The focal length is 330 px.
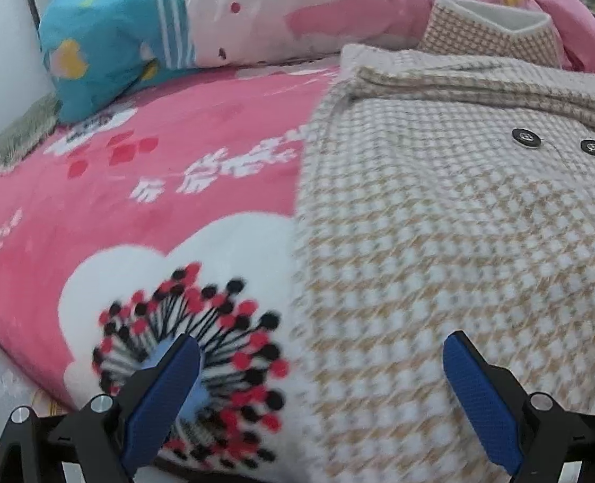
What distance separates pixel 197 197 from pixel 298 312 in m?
0.139

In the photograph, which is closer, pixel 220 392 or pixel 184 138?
pixel 220 392

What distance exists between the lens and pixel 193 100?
17.98 inches

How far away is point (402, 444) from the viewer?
10.3 cm

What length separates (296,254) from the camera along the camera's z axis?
17.2cm

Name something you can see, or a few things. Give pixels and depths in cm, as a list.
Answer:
- checked cloth [479, 231]: 14.5 cm

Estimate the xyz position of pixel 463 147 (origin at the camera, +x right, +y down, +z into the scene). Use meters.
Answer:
(0.120, -0.070, 0.209)

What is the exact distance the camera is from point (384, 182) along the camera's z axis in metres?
0.184

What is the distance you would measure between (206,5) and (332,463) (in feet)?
2.016

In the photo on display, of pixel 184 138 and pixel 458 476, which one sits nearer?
pixel 458 476

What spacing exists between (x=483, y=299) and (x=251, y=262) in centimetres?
12.3

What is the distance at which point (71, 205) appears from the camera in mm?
291

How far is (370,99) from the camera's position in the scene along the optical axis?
0.947 feet

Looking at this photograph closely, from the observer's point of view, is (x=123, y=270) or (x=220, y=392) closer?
(x=220, y=392)

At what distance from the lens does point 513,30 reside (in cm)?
32.3

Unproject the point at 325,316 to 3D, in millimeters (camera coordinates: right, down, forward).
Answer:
(12, 33, 140)

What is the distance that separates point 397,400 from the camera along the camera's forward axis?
112mm

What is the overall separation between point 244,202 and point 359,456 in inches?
6.85
